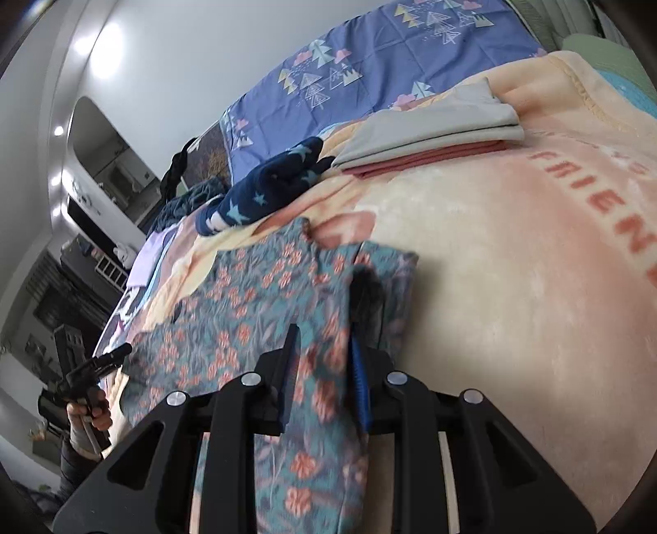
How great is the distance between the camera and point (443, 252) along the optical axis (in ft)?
0.520

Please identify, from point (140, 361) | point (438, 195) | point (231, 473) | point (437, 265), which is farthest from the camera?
point (140, 361)

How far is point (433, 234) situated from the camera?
0.572 feet

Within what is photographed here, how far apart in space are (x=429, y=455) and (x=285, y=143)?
115.2 cm

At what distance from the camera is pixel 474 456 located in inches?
1.68

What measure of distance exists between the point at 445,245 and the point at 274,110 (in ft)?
3.644

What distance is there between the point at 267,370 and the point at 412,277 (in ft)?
0.318

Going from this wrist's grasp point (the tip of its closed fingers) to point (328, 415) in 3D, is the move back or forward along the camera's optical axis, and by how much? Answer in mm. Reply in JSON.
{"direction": "back", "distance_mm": 27}

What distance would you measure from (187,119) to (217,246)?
135.4 cm

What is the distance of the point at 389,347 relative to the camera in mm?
126

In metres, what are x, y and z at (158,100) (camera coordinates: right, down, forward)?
(-1.141, -1.139, 1.156)

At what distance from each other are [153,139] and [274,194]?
1813mm

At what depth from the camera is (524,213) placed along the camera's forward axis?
129 millimetres

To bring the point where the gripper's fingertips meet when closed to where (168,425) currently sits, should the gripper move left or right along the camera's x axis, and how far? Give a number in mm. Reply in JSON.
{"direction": "left", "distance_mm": 46}

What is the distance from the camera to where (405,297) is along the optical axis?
13.7cm

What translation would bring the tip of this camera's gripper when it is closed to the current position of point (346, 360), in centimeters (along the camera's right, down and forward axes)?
(0.9, 0.7, -1.8)

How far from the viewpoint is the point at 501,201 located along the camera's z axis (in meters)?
0.150

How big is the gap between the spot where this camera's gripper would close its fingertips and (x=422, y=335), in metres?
0.054

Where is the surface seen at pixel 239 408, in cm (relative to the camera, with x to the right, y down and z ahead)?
(-2.5, 4.2, 6.3)

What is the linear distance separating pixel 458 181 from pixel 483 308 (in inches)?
5.13

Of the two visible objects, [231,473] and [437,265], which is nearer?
[231,473]

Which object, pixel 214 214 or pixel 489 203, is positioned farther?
pixel 214 214

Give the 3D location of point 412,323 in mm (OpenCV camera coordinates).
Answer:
(51, 34, 141)

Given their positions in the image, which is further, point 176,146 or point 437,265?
point 176,146

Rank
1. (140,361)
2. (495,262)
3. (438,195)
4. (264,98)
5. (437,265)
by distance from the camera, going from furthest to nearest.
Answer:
(264,98)
(140,361)
(438,195)
(437,265)
(495,262)

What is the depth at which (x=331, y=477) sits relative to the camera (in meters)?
0.088

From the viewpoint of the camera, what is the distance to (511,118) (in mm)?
162
